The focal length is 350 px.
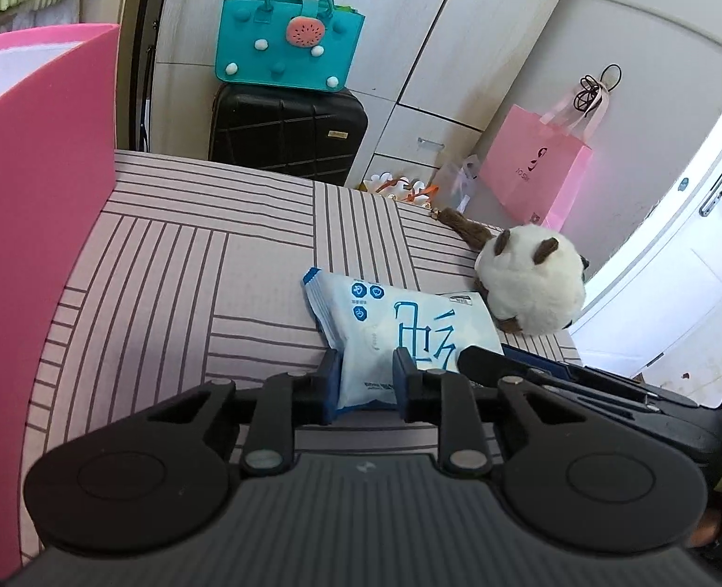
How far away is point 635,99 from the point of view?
50.1cm

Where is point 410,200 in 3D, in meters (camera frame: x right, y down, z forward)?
(0.155, -0.291, 1.059)

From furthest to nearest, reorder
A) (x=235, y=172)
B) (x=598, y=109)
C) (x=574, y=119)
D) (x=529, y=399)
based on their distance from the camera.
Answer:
1. (x=574, y=119)
2. (x=598, y=109)
3. (x=235, y=172)
4. (x=529, y=399)

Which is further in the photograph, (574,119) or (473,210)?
(473,210)

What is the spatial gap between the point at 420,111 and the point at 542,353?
90.1 centimetres

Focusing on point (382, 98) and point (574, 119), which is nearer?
point (574, 119)

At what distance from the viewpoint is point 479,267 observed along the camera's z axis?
22.4 centimetres

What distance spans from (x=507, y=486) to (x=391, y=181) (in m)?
1.122

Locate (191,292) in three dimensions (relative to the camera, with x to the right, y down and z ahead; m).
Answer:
(-0.084, 0.000, 0.160)

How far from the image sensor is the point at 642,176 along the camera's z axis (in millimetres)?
513

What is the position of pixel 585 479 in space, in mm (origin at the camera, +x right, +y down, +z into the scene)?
(41, 35, 47)

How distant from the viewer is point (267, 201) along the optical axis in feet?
0.722

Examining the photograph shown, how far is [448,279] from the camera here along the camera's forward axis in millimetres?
238

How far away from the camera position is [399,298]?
7.00 inches

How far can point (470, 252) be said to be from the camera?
0.878 ft

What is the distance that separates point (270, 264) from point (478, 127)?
105.1cm

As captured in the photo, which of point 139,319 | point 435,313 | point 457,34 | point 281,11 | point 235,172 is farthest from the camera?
point 457,34

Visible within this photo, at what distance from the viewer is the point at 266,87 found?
0.620 meters

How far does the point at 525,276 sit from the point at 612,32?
0.906 metres

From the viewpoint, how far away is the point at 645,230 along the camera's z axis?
21.12 inches

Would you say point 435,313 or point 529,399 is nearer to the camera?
point 529,399

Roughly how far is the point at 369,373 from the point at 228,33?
26.77 inches

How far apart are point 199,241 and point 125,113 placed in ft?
3.521
